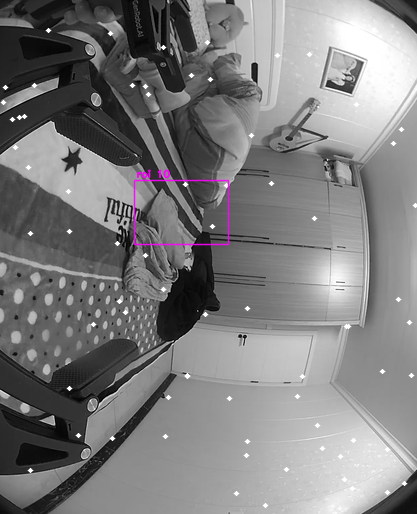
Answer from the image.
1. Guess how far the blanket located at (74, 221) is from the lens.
approx. 0.301 meters
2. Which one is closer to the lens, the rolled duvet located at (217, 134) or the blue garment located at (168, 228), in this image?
the blue garment
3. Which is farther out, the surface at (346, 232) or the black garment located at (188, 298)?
the surface at (346, 232)
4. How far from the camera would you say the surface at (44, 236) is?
approx. 0.235 meters
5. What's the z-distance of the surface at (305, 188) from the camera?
approx. 2.227 meters
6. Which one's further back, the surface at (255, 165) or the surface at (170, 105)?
the surface at (255, 165)
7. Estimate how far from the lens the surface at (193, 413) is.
approx. 1.800 meters
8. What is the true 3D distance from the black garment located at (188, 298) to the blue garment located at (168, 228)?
approx. 0.362 meters
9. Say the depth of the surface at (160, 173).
approx. 0.687 meters
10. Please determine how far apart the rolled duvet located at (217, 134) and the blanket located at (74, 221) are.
approx. 0.651 meters
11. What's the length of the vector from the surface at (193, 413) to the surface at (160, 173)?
approx. 2.309 meters
